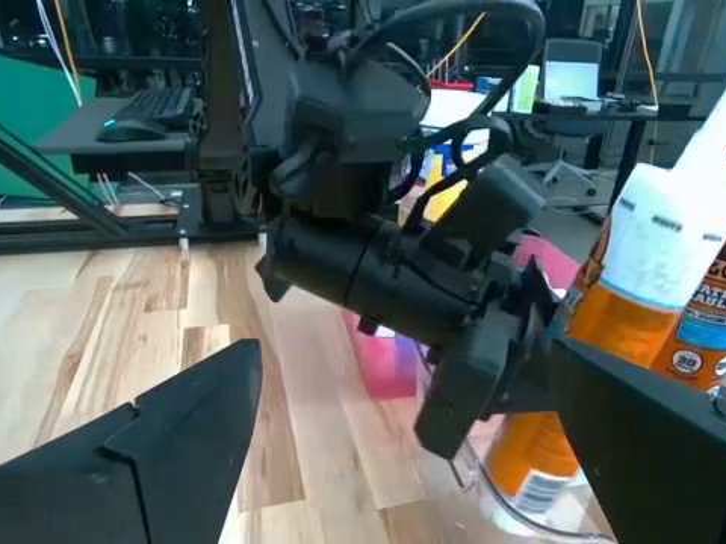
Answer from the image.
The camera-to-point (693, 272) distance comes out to twenty-one centimetres.
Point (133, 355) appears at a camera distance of forty-six centimetres.
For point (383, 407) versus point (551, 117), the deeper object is point (551, 117).
